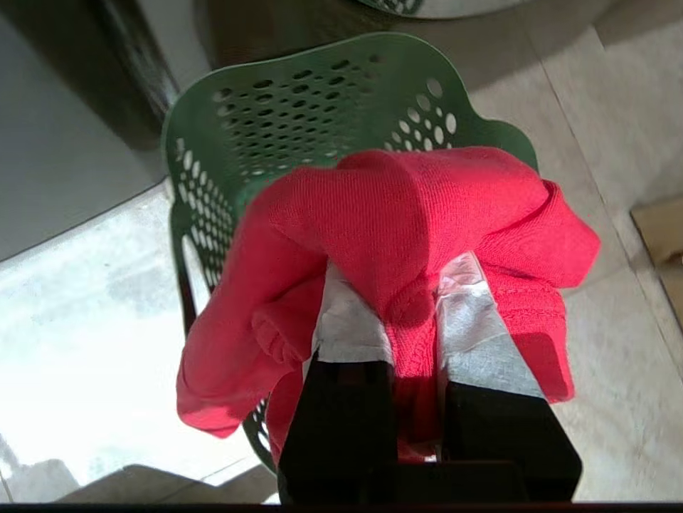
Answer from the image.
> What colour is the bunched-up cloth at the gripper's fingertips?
Pinkish red
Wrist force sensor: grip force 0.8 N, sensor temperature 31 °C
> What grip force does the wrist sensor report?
The wrist sensor reports a grip force of 0.8 N.
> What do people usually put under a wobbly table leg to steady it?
A folded piece of paper or card
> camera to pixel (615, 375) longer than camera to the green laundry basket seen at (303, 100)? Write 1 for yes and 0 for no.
1
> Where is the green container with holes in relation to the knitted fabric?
The green container is underneath the knitted fabric.
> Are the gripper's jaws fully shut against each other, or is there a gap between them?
Partly open, with a gap
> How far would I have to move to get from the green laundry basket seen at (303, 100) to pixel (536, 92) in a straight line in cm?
56.5
